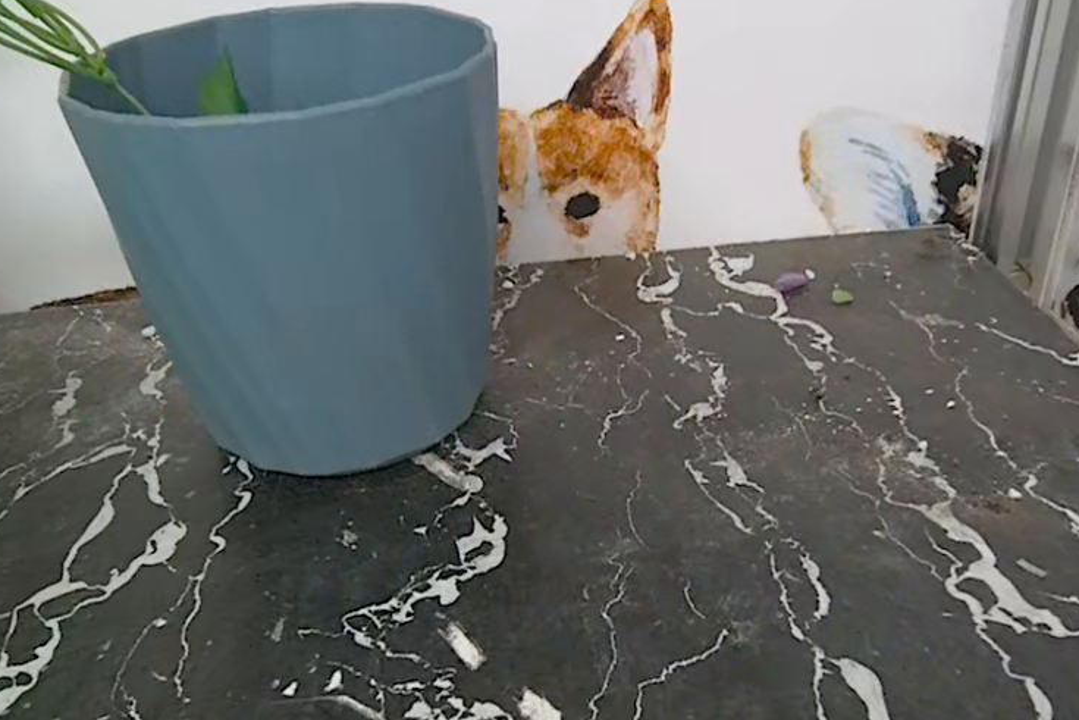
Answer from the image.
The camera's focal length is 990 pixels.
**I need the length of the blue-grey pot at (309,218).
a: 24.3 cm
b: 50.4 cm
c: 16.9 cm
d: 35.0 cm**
c

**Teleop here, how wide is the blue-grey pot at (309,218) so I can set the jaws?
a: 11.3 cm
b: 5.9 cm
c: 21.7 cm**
a

